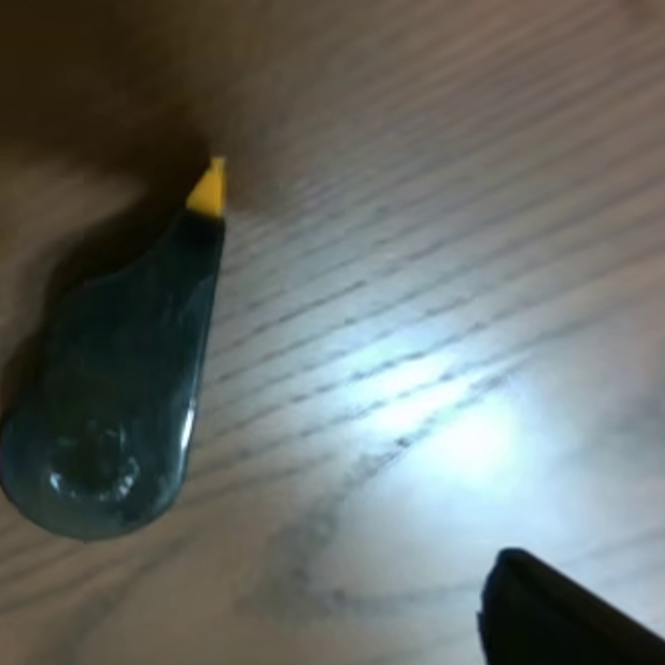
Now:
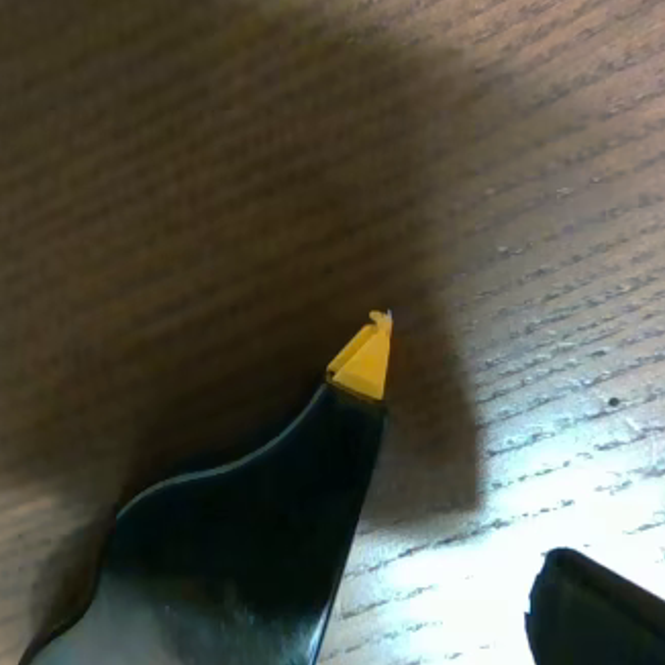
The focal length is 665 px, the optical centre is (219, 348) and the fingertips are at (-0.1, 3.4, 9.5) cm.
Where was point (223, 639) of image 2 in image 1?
[132, 391]
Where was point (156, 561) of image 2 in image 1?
[80, 338]
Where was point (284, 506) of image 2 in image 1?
[162, 294]
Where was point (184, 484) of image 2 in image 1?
[95, 287]
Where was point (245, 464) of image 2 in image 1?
[134, 268]
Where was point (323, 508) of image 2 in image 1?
[189, 290]
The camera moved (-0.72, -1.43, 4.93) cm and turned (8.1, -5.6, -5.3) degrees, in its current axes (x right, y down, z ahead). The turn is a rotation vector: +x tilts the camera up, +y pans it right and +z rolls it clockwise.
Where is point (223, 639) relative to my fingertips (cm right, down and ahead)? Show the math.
Match in image 1: (132, 391)
Lens distortion: small
Corrected for the turn = (132, 391) rotated by (-8.1, 5.6, 5.3) degrees = (188, 481)
Parallax in y = 481 − 639 = -158 px
Pixels from centre = 481 − 348 = 133 px
Depth = (focal length × move down − pixels from centre × move ahead) ÷ parallax = (665 × (-1.43) − 133 × 4.93) ÷ (-158) = (-950.95 − 655.69) ÷ (-158) = -1606.64 ÷ (-158) = 10.2 cm
Right of the camera = (x − centre x) × depth ÷ focal length = (223 − 219) × 10.2 ÷ 665 = 0.1 cm
Down from the camera = (y − centre y) × depth ÷ focal length = (639 − 348) × 10.2 ÷ 665 = 4.5 cm
Offset = (right, down, depth) − fingertips = (0.1, 4.5, 10.2) − (-0.1, 3.4, 9.5) = (0.2, 1.1, 0.7) cm
Would closing now pinch that exact spot? maybe
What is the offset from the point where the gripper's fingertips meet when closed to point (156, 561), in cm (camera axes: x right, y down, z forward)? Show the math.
Match in image 1: (80, 338)
Lens distortion: small
Corrected for the turn = (80, 338) rotated by (-8.1, 5.6, 5.3) degrees = (143, 422)
Parallax in y = 422 − 561 = -139 px
Pixels from centre = 422 − 348 = 74 px
Depth = (focal length × move down − pixels from centre × move ahead) ÷ parallax = (665 × (-1.43) − 74 × 4.93) ÷ (-139) = (-950.95 − 364.82) ÷ (-139) = -1315.77 ÷ (-139) = 9.5 cm
Right of the camera = (x − centre x) × depth ÷ focal length = (156 − 219) × 9.5 ÷ 665 = -0.9 cm
Down from the camera = (y − centre y) × depth ÷ focal length = (561 − 348) × 9.5 ÷ 665 = 3.0 cm
Offset = (right, down, depth) − fingertips = (-0.9, 3.0, 9.5) − (-0.1, 3.4, 9.5) = (-0.8, -0.4, 0.0) cm
Would closing now pinch that exact spot? yes
